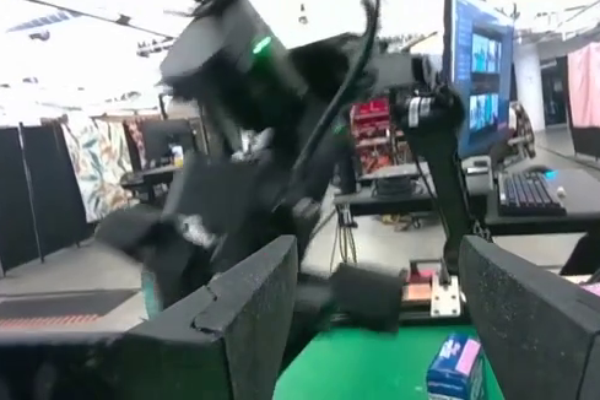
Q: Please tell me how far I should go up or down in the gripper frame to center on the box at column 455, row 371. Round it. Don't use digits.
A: down twenty-four centimetres
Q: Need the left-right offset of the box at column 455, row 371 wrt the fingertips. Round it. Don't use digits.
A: right ten centimetres
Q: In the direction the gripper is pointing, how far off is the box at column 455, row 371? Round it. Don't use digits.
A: twenty centimetres
